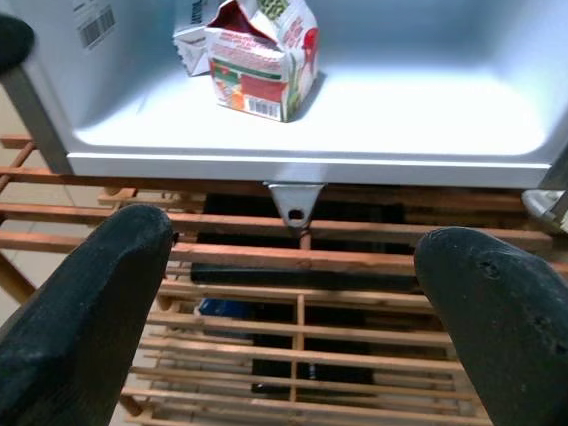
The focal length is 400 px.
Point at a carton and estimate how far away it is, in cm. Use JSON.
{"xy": [262, 35], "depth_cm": 27.8}
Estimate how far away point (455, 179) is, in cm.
29.3
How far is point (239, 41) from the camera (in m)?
0.284
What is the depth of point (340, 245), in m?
0.303
